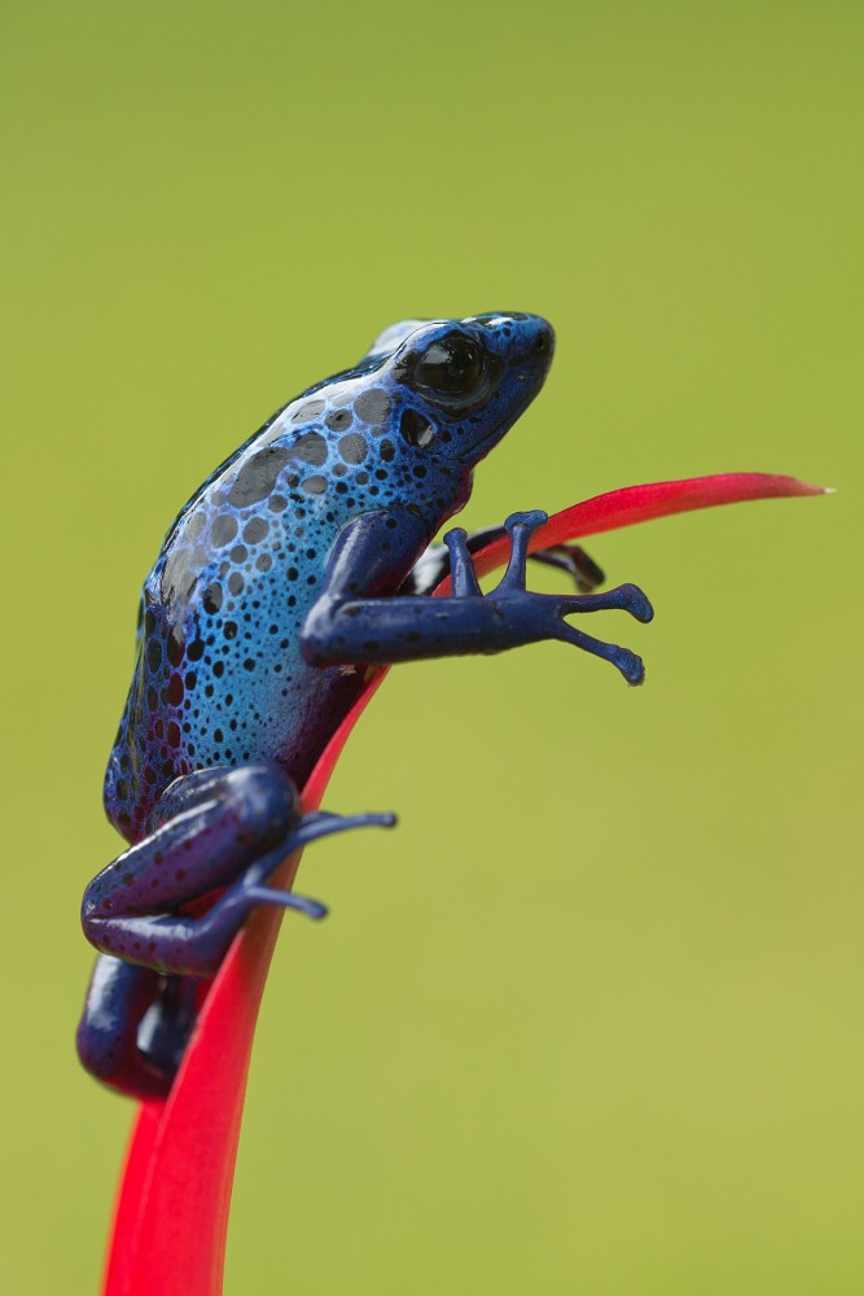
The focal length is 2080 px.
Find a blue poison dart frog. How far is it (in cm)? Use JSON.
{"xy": [298, 649], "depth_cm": 12.1}
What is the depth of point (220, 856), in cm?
11.0
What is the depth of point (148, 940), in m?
0.113
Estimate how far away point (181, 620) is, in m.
0.123
